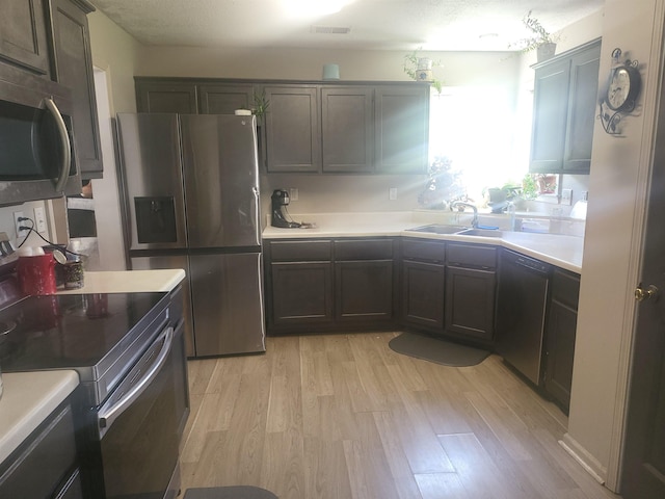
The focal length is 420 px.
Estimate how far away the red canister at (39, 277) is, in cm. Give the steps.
Edge pixels: (36, 254), (36, 295)
True size ≈ 16.5 cm
Apparent size = 295 - 254 = 41 px
Depth = focal length · true size / apparent size = 420 · 16.5 / 41 = 169.0 cm
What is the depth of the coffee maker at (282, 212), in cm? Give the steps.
Edge pixels: (284, 189), (284, 228)
True size ≈ 33.7 cm
Apparent size = 228 - 189 = 39 px
Depth = focal length · true size / apparent size = 420 · 33.7 / 39 = 362.9 cm
